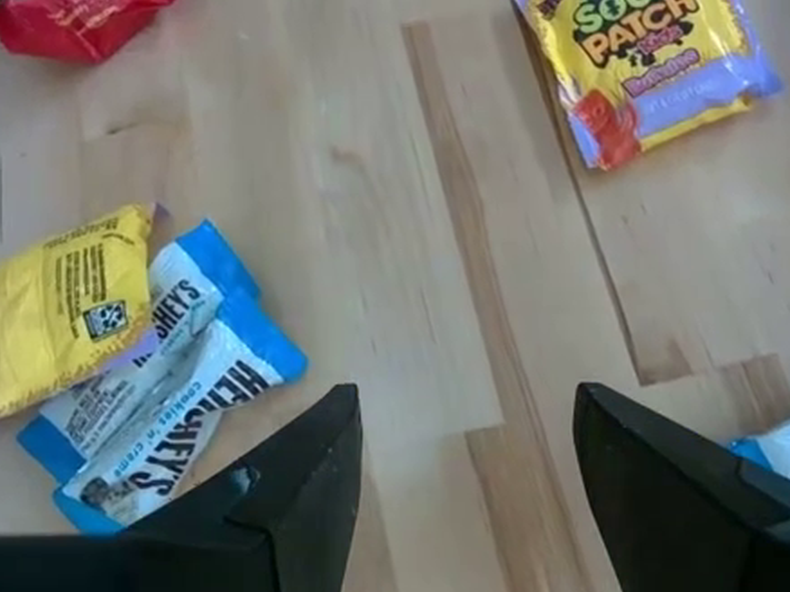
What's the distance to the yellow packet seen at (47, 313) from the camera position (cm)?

~17.5 cm

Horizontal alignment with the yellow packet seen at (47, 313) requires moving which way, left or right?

left

